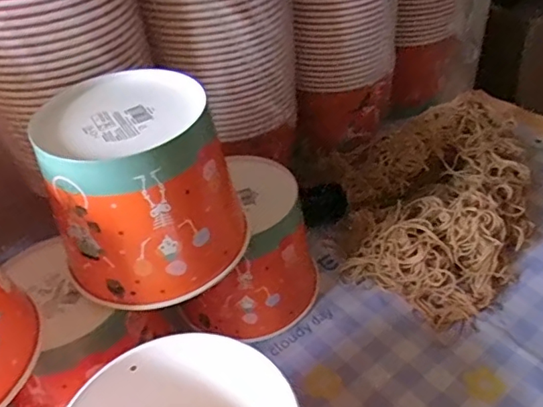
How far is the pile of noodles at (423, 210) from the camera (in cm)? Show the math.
Edge pixels: (443, 103), (443, 329)
Real size ≈ 27.9 cm
Size in the image = 329 - 103 = 226 px
Focal length ≈ 530 px
Depth = focal length * real size / size in the image = 530 * 27.9 / 226 = 65.4 cm
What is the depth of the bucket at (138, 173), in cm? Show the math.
Edge pixels: (103, 75), (178, 304)
Real size ≈ 19.7 cm
Size in the image = sqrt((178 - 103)^2 + (304 - 75)^2) = 241 px
Depth = focal length * real size / size in the image = 530 * 19.7 / 241 = 43.3 cm
